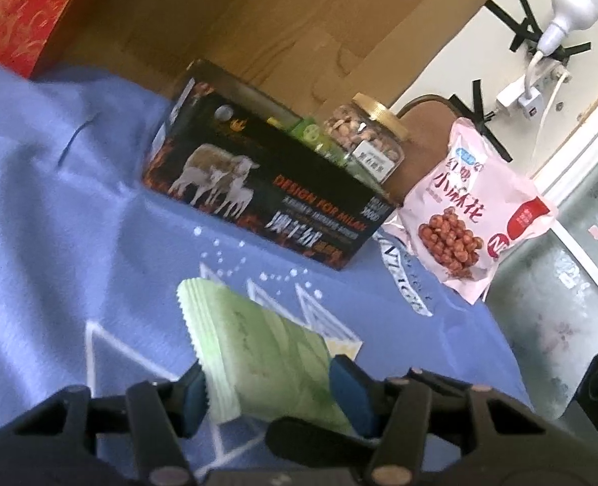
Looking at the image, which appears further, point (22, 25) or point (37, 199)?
point (22, 25)

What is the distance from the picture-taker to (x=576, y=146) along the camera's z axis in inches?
25.02

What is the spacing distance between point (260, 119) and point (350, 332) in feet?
0.548

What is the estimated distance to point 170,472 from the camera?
5.7 cm

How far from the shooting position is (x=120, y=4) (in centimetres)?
32.3

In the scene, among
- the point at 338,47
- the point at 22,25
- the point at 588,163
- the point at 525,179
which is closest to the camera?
the point at 22,25

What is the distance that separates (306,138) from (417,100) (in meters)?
0.231

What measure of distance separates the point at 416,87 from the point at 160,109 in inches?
14.24

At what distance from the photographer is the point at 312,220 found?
12.00 inches

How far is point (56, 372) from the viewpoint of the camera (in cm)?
11.1

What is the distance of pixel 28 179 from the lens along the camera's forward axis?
16.6 cm

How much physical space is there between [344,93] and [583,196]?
56.3cm

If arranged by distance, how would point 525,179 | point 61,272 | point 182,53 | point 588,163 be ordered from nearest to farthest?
point 61,272 < point 182,53 < point 525,179 < point 588,163

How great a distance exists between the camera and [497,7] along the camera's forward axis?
17.19 inches

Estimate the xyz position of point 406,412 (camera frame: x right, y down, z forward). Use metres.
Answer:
(0.026, 0.039, 0.079)

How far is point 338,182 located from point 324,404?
7.33 inches

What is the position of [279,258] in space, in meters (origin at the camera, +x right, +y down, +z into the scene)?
(-0.015, 0.012, 0.280)

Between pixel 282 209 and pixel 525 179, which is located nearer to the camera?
pixel 282 209

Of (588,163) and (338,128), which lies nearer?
(338,128)

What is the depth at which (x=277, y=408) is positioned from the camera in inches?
4.95

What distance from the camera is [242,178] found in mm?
264

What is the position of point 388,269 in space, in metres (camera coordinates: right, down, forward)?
(0.110, 0.032, 0.456)

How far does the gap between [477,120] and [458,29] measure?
0.167 meters
